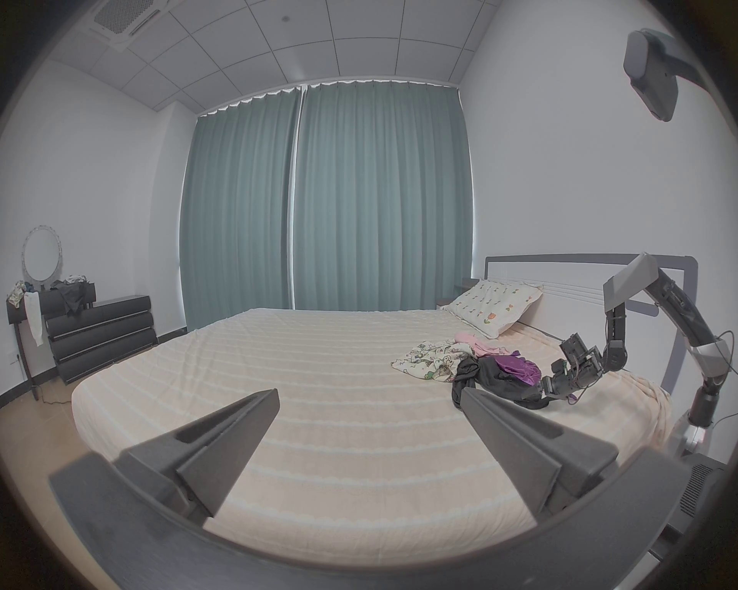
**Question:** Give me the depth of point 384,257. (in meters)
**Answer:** 1.859 m

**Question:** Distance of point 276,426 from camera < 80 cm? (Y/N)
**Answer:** Y

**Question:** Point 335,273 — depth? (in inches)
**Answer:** 74.4 in

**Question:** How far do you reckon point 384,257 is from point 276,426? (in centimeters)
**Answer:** 165.2 cm

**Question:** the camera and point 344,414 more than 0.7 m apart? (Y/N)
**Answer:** N

